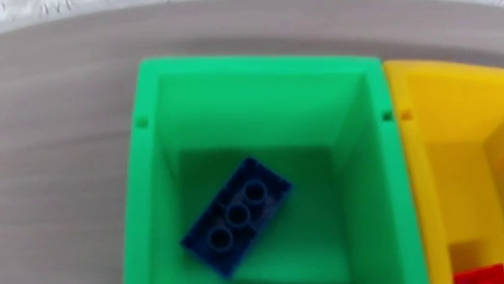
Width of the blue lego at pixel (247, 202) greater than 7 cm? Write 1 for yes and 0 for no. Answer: 0
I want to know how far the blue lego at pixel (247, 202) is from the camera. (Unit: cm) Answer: 21.2 cm
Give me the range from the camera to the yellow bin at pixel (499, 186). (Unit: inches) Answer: 10.3 in
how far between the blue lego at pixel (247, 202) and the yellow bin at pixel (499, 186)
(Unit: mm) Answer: 180 mm
